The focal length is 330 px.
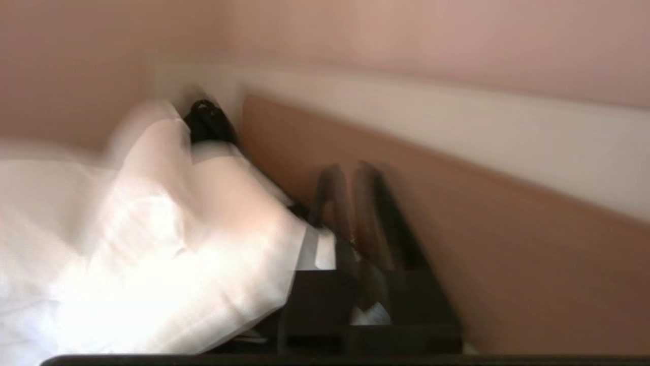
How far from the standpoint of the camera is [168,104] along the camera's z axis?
1957 millimetres

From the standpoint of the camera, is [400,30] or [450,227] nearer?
[450,227]

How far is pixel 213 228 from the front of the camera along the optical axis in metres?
0.69

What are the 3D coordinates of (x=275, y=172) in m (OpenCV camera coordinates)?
(-0.181, -0.050, 1.220)

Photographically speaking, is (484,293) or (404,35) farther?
(404,35)

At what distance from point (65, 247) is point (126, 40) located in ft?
4.97

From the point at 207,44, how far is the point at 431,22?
5.357 ft

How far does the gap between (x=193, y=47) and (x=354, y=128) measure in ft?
5.17

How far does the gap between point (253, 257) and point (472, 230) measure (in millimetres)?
411

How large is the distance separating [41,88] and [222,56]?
3.105 ft

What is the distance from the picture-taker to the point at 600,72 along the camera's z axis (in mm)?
529

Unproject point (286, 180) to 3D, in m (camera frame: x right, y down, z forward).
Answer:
(-0.135, -0.017, 1.146)

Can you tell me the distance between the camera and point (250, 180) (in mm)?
923

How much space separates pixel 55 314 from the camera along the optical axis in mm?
729

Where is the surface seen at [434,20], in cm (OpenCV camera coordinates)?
(26.0, -39.2, 77.1)

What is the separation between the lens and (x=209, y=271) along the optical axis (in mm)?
635

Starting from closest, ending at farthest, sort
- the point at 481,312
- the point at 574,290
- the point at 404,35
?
the point at 574,290
the point at 481,312
the point at 404,35

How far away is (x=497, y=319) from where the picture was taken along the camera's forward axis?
1.754 ft

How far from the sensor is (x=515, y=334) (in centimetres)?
51.3

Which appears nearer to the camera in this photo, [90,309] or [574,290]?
[574,290]

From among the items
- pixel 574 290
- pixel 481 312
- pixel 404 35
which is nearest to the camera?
pixel 574 290

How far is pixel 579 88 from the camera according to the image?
555 millimetres

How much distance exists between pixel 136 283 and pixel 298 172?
56.9 cm
